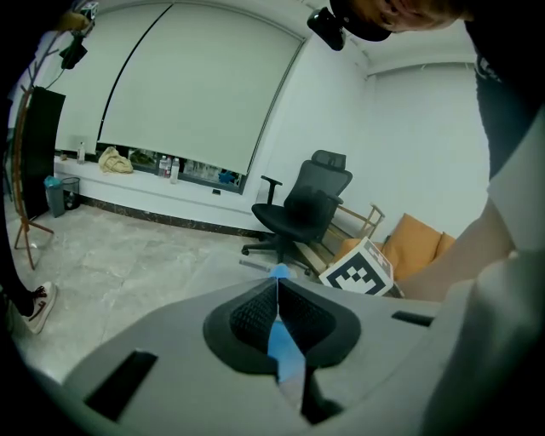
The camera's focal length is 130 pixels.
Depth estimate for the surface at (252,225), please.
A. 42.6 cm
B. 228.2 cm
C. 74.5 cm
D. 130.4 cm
D. 130.4 cm
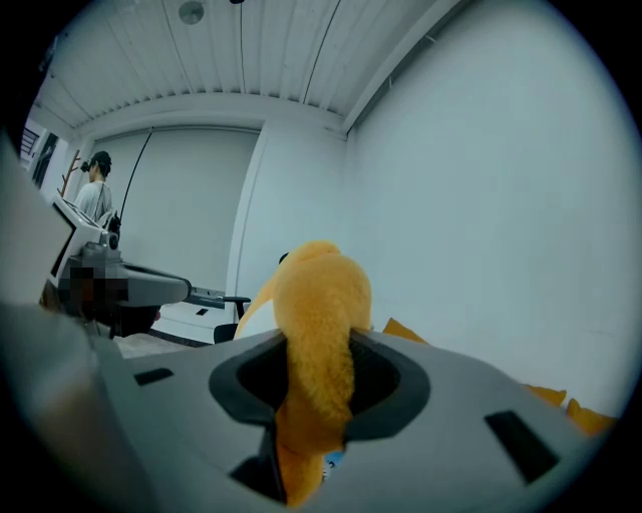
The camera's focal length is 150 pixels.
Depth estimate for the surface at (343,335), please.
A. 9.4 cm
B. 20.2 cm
A. 9.4 cm
